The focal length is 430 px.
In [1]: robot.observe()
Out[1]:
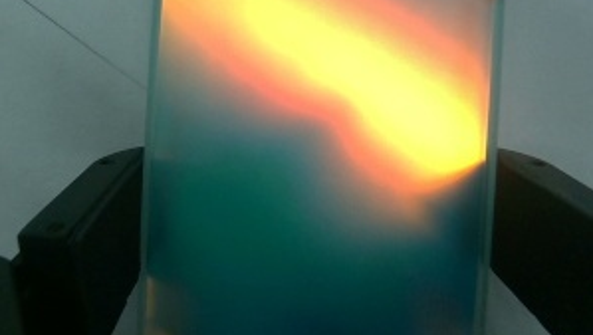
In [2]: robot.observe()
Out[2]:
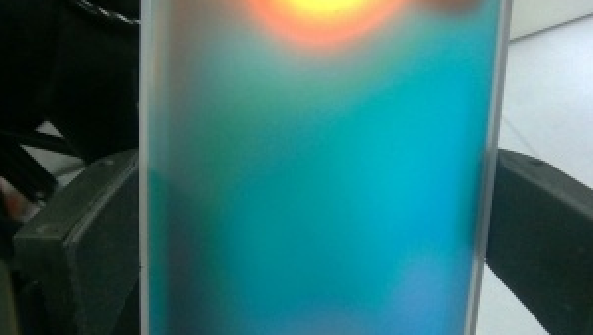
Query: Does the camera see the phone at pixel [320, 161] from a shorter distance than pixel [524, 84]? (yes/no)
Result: Yes.
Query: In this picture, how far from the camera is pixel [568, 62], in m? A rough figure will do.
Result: 0.32 m.
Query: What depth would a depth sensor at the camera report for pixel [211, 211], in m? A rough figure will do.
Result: 0.08 m.
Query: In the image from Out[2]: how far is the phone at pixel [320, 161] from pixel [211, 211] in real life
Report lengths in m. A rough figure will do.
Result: 0.02 m.
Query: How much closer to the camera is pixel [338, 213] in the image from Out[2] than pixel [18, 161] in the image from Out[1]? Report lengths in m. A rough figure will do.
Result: 0.02 m.
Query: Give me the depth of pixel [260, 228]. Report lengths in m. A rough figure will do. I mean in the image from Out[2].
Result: 0.08 m.
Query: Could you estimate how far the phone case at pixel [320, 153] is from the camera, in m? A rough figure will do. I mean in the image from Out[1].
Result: 0.08 m.
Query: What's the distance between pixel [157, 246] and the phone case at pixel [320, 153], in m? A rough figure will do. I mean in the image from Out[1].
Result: 0.04 m.
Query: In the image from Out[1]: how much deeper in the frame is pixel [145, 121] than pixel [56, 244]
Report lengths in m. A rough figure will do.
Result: 0.03 m.
